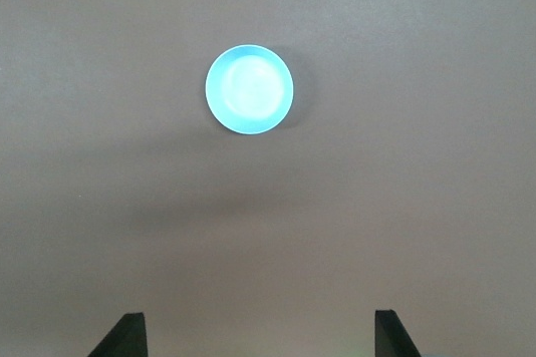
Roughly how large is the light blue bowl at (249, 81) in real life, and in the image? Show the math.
True span ≈ 12.1 cm
Opposite edges: (249, 45), (249, 133)
Span in pixels = 133 - 45 = 88 px
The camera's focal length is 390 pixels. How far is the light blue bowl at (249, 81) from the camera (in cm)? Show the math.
Distance = focal length · true span / span in pixels = 390 · 12.1 / 88 = 53.6 cm
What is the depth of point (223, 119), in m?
0.555
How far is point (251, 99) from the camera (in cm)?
56.8
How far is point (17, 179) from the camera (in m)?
0.616
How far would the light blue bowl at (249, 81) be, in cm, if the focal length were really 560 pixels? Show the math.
Distance = focal length · true span / span in pixels = 560 · 12.1 / 88 = 77.0 cm
